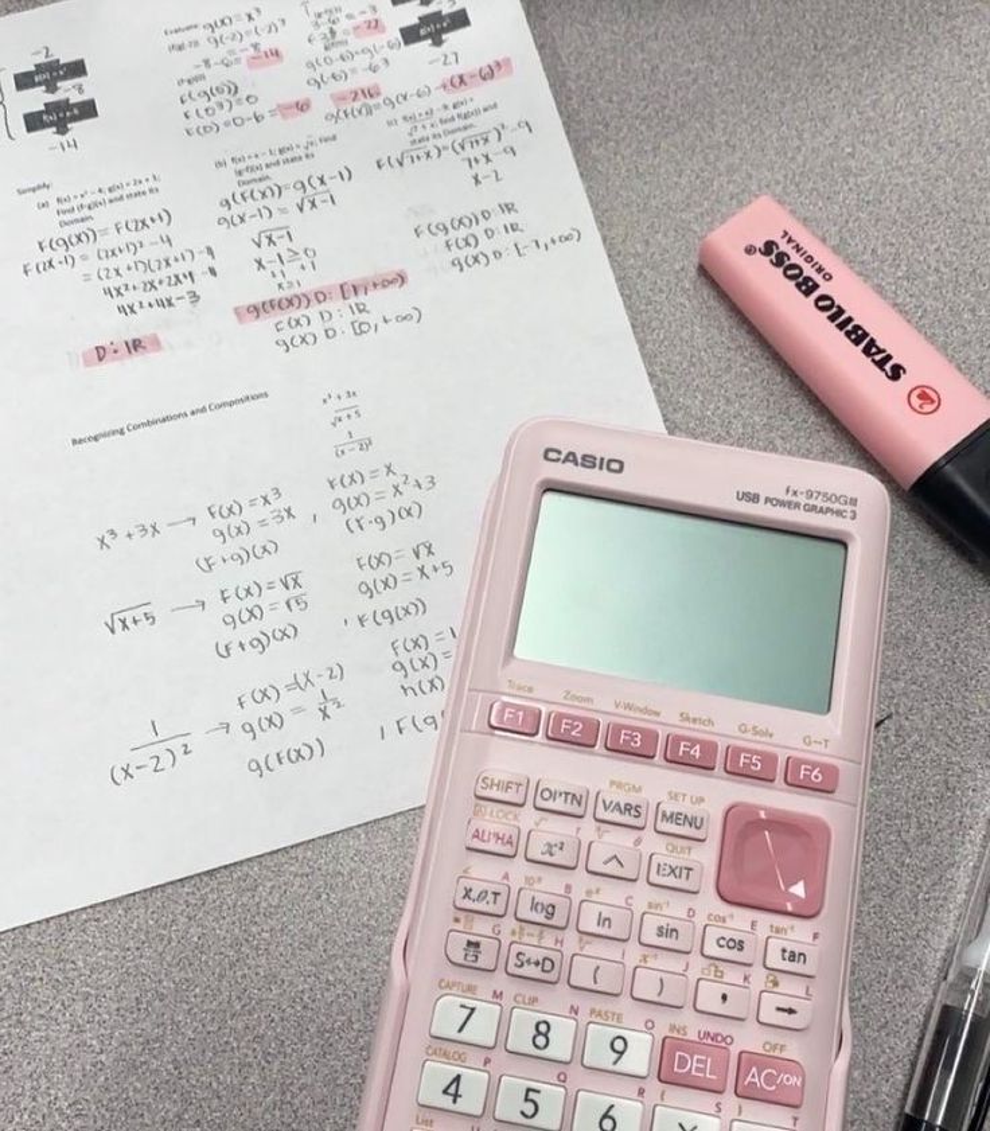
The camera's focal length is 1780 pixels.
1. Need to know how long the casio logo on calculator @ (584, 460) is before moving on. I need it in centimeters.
1.7
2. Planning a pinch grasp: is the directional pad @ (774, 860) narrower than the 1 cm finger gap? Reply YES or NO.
NO
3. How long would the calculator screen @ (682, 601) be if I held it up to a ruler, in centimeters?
6.5
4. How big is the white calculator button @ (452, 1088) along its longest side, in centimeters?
1.3
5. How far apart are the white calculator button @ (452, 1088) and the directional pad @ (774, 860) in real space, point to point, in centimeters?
7.6
